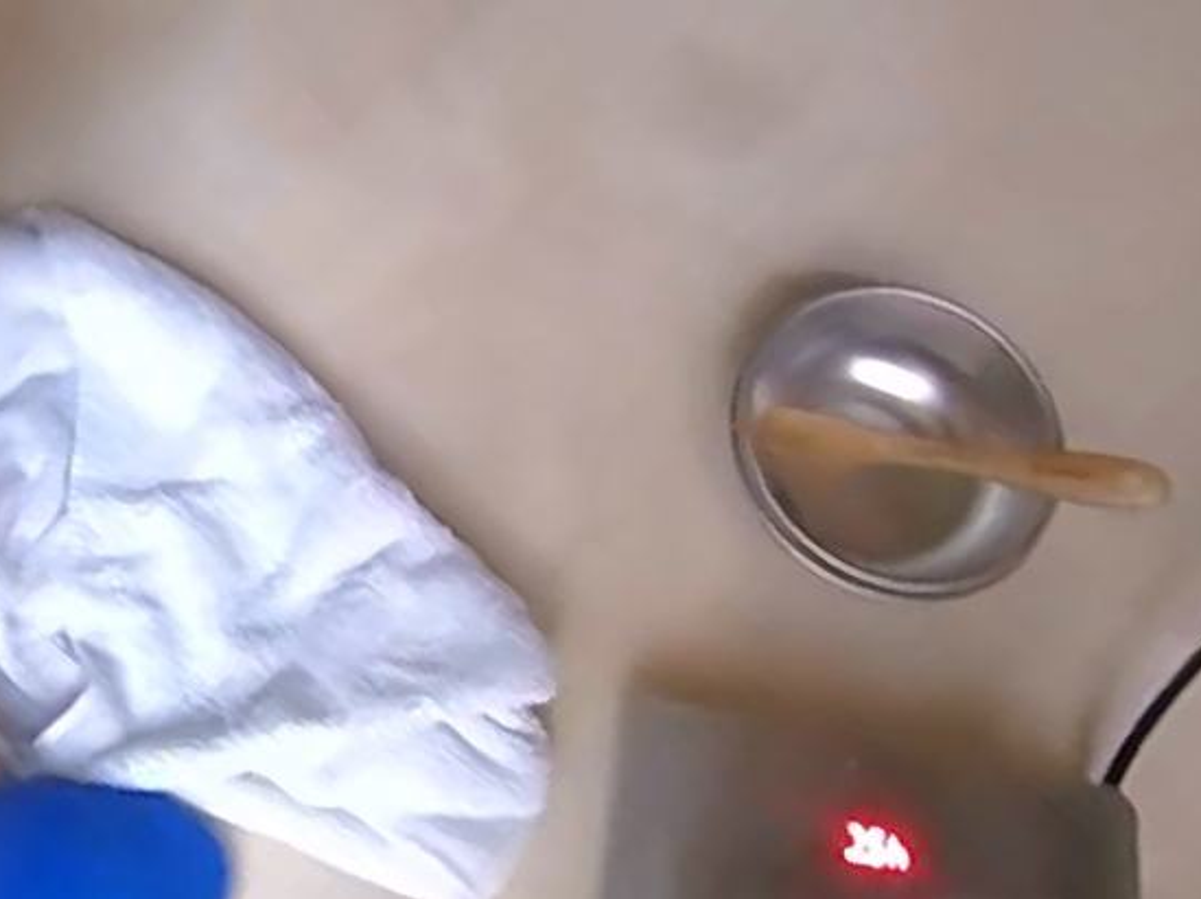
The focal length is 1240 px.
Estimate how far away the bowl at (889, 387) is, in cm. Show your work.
Opposite edges: (733, 440), (1063, 440)
Real size across the view ≈ 12.5 cm
Size in pixels = 1063 - 733 = 330 px
Depth = focal length · real size / size in pixels = 1240 · 12.5 / 330 = 47.0 cm
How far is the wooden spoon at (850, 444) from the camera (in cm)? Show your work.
Opposite edges: (736, 430), (1171, 495)
Real size across the view ≈ 16.5 cm
Size in pixels = √((1171 - 736)² + (495 - 430)²) = 440 px
Depth = focal length · real size / size in pixels = 1240 · 16.5 / 440 = 46.5 cm
